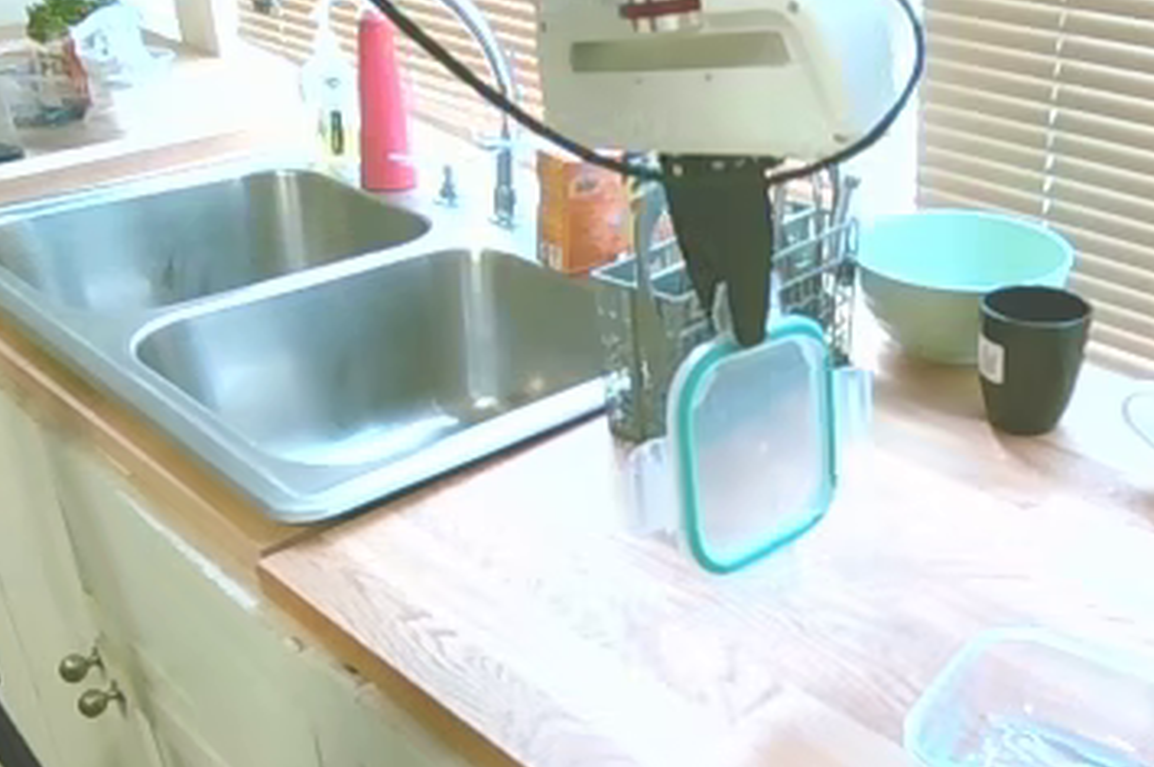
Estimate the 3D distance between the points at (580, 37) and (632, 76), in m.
0.04
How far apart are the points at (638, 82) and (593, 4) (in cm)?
4.2
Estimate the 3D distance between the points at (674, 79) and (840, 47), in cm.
9.8
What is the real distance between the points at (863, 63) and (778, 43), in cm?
3.8
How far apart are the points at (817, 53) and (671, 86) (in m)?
0.09
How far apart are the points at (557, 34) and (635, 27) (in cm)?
5.3
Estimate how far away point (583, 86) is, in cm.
62.7
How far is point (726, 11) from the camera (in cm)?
54.3
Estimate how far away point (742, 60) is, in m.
0.55
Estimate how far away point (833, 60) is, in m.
0.52
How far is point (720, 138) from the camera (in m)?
0.58
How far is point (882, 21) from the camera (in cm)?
53.7
